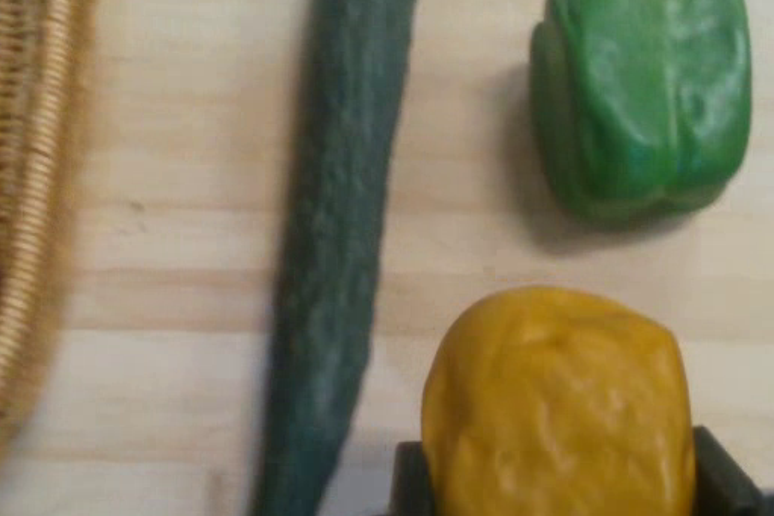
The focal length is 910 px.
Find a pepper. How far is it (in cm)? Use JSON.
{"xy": [644, 87], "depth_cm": 29.5}
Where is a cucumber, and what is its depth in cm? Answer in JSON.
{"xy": [333, 270], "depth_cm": 33.0}
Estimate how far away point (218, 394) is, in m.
0.344
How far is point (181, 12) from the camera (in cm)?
38.2
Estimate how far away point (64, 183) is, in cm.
34.3
